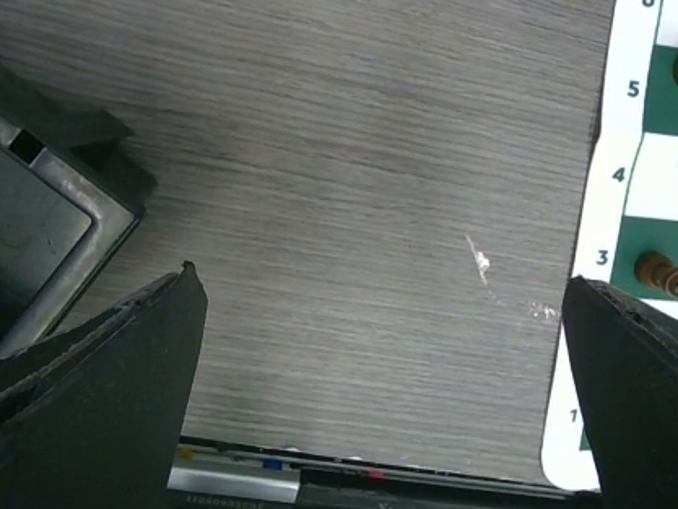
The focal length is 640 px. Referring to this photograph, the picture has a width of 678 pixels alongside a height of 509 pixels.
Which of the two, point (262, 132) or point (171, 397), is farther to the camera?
point (262, 132)

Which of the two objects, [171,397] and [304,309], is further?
[304,309]

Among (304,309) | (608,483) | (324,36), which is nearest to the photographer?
(608,483)

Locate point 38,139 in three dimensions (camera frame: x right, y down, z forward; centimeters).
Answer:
(-7.9, -3.1, 17.5)

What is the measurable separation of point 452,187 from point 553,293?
0.07m

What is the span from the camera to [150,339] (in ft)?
0.39

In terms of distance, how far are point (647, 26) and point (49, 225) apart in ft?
0.83

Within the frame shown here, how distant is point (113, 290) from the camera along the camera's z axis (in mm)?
267

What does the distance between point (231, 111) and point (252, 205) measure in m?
0.04

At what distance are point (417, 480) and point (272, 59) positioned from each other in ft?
0.64

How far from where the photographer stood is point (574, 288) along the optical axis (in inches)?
5.44

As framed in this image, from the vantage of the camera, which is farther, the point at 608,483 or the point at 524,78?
the point at 524,78

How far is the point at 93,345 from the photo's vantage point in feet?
0.33

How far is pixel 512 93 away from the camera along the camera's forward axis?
252mm

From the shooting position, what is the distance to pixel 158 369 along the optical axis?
0.401 ft

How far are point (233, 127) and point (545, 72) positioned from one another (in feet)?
0.42

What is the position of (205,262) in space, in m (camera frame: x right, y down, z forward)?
(-0.053, 0.003, 0.266)

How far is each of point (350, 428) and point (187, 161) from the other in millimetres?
134

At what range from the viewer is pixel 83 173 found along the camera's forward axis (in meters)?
0.18

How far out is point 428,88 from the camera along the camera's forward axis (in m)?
0.25

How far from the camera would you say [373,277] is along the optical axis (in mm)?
270

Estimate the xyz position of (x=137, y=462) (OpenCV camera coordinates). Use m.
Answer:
(-0.034, 0.035, 0.113)

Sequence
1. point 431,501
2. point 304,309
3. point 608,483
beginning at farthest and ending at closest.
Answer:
point 431,501 → point 304,309 → point 608,483
